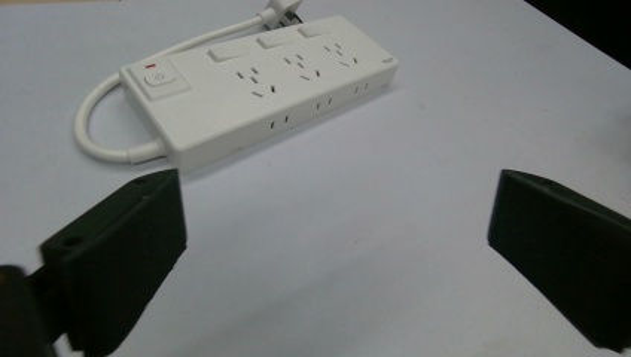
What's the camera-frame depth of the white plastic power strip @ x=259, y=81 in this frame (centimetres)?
23.8 centimetres
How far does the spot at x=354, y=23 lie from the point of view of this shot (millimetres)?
372 millimetres
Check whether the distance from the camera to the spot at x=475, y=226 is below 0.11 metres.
nope
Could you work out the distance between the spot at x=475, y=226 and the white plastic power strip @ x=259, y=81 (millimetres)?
190 millimetres
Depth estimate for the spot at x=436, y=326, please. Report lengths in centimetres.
18.4 centimetres
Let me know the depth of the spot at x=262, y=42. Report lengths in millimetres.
264 millimetres
